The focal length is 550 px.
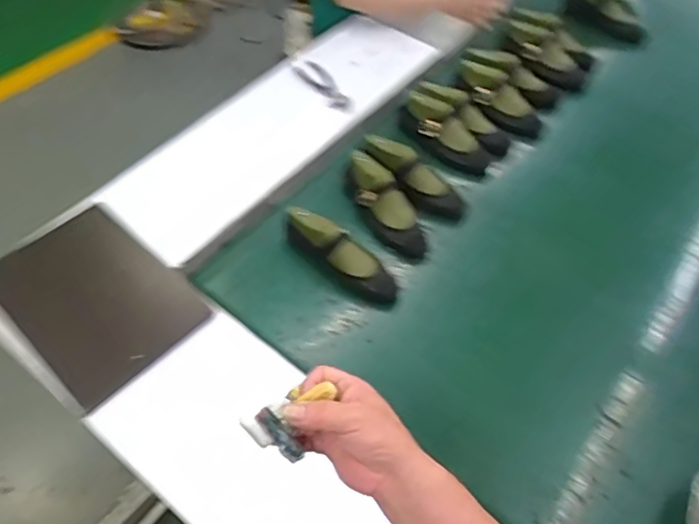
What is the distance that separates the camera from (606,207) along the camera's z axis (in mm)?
1278

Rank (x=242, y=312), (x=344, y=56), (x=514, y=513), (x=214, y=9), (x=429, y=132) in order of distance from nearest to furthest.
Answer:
(x=514, y=513)
(x=242, y=312)
(x=429, y=132)
(x=344, y=56)
(x=214, y=9)

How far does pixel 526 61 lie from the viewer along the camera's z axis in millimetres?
1257

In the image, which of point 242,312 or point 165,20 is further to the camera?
point 165,20

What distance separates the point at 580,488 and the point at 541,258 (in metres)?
0.491

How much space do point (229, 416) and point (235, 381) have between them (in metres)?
0.052

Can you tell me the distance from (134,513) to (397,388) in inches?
27.78

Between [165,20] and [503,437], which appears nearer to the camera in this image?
[503,437]

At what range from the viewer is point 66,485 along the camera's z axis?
4.889ft

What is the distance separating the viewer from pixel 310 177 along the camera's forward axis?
1053 millimetres

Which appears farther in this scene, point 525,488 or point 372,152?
point 372,152

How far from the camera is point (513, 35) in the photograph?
1.328 meters

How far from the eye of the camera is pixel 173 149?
145.8cm

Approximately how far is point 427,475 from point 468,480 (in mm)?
347

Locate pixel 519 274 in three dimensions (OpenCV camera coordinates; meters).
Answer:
(0.347, 0.025, 1.115)

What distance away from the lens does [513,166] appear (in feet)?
3.749

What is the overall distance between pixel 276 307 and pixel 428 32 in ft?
2.733

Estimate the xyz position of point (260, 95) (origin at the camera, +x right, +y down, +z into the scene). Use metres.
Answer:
(-0.218, -0.405, 1.327)

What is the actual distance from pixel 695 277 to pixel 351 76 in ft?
3.009

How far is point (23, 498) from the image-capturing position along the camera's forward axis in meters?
1.450

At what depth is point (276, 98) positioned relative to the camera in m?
1.292

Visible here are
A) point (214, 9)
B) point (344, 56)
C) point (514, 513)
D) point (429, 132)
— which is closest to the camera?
point (514, 513)

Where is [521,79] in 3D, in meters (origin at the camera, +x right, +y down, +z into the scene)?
(0.386, -0.409, 1.230)
